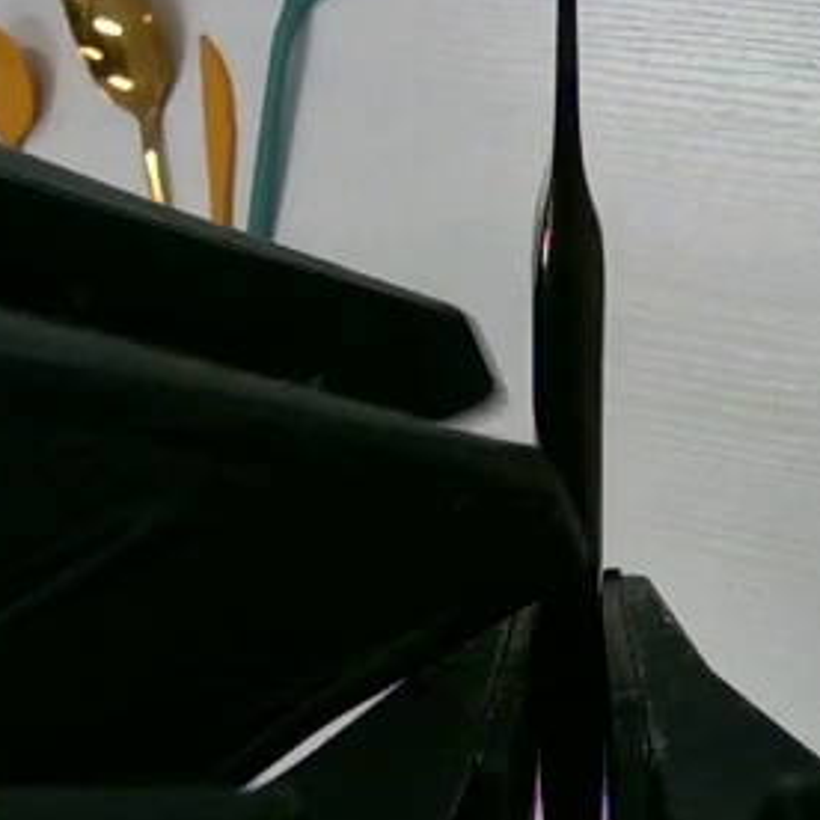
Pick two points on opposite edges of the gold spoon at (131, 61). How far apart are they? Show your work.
Actual size ≈ 3.2 cm
Endpoints: (97, 79), (172, 42)
Size in pixels = √((172 − 97)² + (79 − 42)²) = 84 px
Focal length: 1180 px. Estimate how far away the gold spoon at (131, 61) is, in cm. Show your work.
Depth = focal length × actual size ÷ size in pixels = 1180 × 3.2 ÷ 84 = 45.0 cm
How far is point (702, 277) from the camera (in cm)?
33.9
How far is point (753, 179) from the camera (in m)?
0.331
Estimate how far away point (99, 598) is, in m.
0.090
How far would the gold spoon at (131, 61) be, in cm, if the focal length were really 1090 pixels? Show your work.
Depth = focal length × actual size ÷ size in pixels = 1090 × 3.2 ÷ 84 = 41.5 cm
